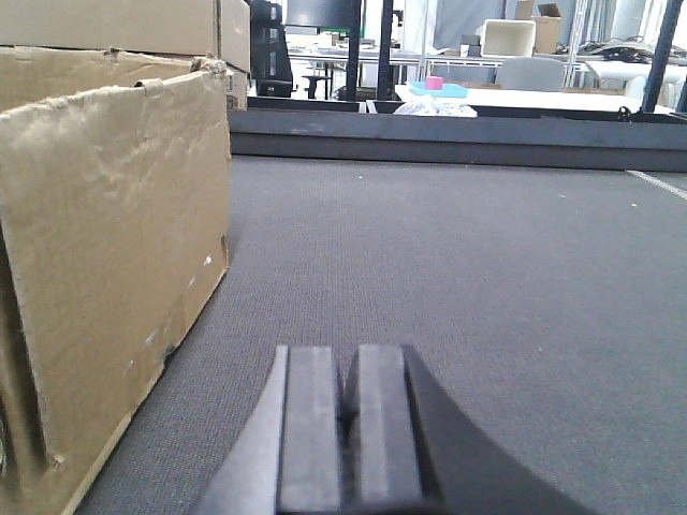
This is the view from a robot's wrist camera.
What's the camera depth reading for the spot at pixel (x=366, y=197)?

Looks like 748 mm.

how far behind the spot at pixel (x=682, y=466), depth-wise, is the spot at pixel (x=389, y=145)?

Around 630 mm, I think.

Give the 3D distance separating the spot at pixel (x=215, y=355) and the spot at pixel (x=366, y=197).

Looks like 407 mm.

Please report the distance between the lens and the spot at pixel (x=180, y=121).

The spot at pixel (x=180, y=121) sits about 351 mm away.

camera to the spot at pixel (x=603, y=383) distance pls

About 376 mm.

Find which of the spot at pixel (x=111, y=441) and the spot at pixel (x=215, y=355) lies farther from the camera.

That would be the spot at pixel (x=215, y=355).

